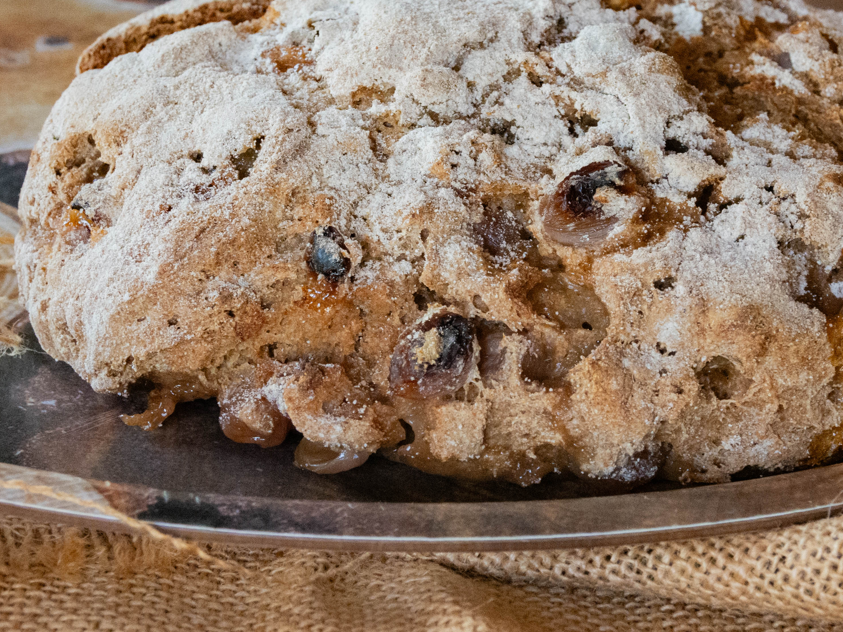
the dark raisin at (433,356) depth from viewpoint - 0.233 metres
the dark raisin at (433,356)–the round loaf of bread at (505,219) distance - 0.030 metres
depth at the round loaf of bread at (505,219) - 0.242 metres
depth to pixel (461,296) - 0.237 metres
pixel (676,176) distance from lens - 0.247 metres
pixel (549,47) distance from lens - 0.267 metres
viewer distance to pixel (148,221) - 0.241 metres
